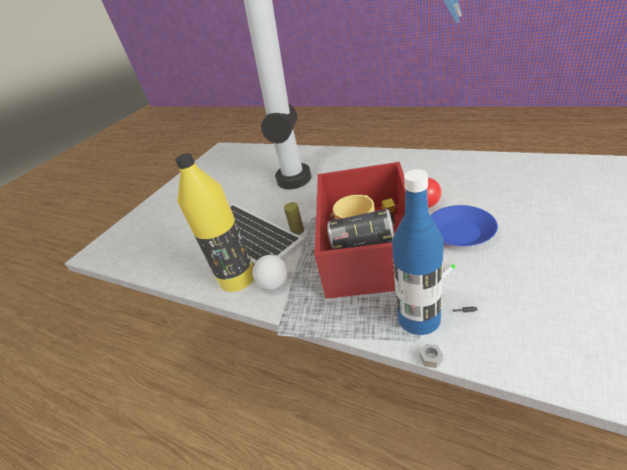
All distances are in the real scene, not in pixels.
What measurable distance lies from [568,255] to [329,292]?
1.549 ft

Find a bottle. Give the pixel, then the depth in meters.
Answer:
[213, 225], 0.716 meters

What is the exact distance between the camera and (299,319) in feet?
2.397

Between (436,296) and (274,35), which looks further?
(274,35)

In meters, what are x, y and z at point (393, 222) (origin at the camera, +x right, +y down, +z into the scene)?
(0.192, -0.031, 0.891)

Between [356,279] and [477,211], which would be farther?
[477,211]

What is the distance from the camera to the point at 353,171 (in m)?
0.900

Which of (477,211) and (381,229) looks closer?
(381,229)

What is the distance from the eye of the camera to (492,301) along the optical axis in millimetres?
677

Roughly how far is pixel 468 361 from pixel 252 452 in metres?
1.087

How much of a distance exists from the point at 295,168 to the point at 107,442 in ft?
4.475

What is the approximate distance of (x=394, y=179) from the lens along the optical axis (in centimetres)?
91.2

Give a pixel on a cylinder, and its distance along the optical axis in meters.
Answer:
(294, 218), 0.908 meters

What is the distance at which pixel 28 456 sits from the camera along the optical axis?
1.529 m

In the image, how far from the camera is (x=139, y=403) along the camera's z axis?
1.623 meters

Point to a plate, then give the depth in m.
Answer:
[465, 225], 0.845 m

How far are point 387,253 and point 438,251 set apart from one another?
14.4 centimetres

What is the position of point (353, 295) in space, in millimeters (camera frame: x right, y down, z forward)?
(81, 122, 750)

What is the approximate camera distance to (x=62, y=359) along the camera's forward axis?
6.240 ft

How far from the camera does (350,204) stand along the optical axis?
2.817 ft
